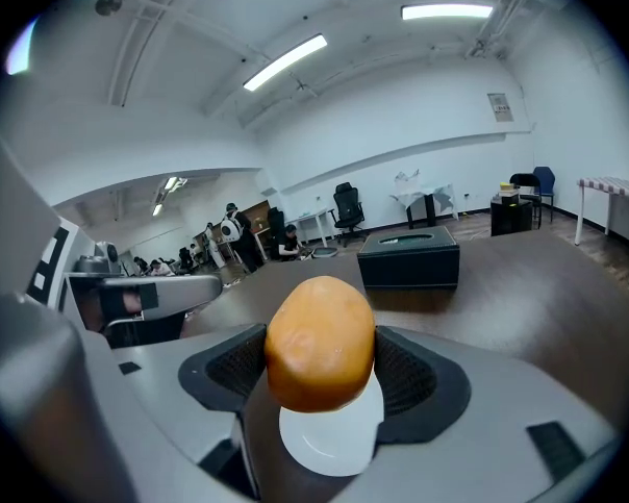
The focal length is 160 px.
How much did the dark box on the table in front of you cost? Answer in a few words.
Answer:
Can't tell from the image.
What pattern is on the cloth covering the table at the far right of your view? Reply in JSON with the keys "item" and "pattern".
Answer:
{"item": "tablecloth", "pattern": "striped"}
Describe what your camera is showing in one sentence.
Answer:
A gripper holds a round orange object above a white dish on a dark brown table with a dark box on it, in a large white-walled room with chairs, tables and several people in the background.
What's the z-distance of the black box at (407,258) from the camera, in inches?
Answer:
11.2
